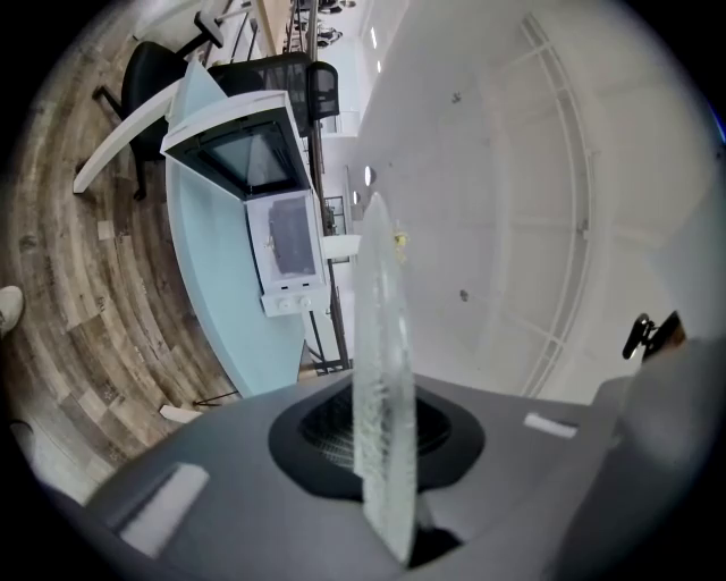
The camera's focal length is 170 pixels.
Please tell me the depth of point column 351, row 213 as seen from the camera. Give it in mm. It's about 6976 millimetres away.
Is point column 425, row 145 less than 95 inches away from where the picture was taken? nope
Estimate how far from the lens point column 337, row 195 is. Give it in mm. About 7010 millimetres.
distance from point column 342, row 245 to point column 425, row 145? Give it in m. About 4.227 metres, straight-line.
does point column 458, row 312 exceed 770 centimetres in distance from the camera nope
